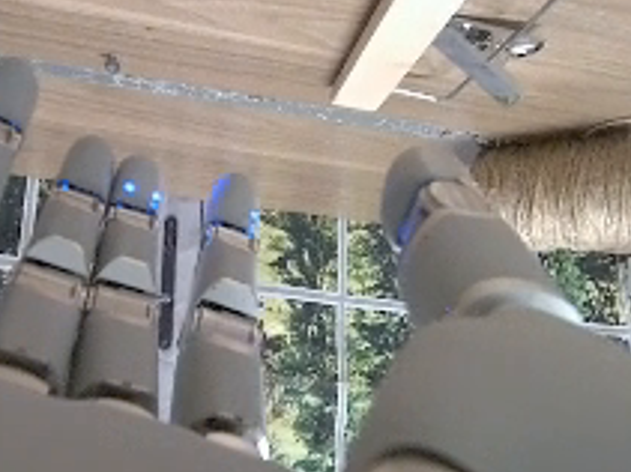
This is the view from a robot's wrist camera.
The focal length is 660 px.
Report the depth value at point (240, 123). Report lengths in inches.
18.7 in

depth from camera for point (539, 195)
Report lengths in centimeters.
47.4 cm

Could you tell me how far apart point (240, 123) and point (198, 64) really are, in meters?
0.097 m

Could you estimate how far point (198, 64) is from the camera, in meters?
0.380 m

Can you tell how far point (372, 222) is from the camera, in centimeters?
76.5 cm

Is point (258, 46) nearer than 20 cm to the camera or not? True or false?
False

